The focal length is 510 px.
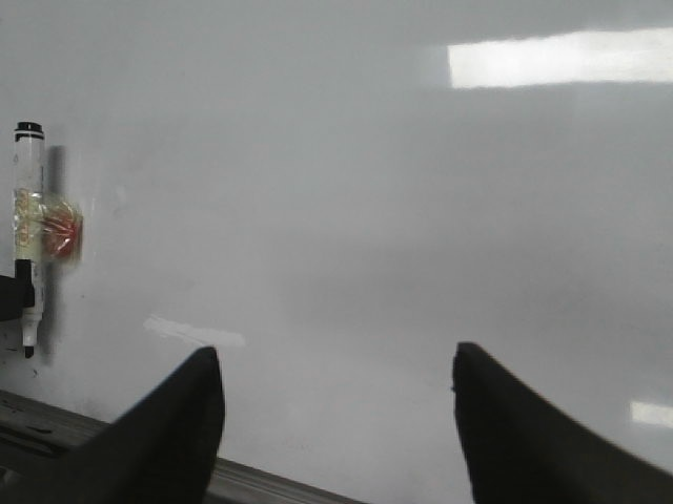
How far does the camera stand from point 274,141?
288mm

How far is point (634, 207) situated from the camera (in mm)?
234

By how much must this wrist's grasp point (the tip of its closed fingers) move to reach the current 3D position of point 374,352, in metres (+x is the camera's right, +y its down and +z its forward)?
(0.017, 0.025, 0.147)

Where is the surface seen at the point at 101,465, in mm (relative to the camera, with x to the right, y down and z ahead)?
(-33, 31, 71)

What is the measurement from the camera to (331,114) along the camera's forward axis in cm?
27.8

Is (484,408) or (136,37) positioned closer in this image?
(484,408)

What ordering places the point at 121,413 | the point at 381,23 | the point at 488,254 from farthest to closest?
the point at 121,413, the point at 381,23, the point at 488,254

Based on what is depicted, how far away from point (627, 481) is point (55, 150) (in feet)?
1.201

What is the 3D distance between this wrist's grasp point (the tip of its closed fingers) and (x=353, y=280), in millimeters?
154

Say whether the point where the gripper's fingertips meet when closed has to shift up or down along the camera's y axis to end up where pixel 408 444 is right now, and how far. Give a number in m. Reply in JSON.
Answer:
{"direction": "down", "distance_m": 0.069}

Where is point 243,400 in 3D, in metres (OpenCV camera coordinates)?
(-0.053, 0.087, 0.283)

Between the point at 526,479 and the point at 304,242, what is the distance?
21.2 cm

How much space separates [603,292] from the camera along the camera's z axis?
236mm

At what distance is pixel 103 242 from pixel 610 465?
12.41 inches

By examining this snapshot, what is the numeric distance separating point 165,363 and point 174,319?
2.6cm

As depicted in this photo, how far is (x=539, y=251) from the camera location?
9.63 inches

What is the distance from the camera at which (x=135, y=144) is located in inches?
12.53

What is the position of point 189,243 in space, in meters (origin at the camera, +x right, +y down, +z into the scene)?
(-0.089, 0.001, 0.303)

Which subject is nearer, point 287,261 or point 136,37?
point 287,261

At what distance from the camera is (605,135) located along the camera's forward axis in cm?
23.9

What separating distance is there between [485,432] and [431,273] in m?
0.166

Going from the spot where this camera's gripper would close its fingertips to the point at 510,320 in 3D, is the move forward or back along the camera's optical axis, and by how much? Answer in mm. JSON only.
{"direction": "forward", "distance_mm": 129}

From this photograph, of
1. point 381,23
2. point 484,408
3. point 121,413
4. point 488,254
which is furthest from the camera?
point 121,413

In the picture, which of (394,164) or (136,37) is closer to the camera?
(394,164)

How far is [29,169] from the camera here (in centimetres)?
32.5

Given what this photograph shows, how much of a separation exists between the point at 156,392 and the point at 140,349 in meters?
0.234

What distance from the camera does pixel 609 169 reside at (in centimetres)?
23.8
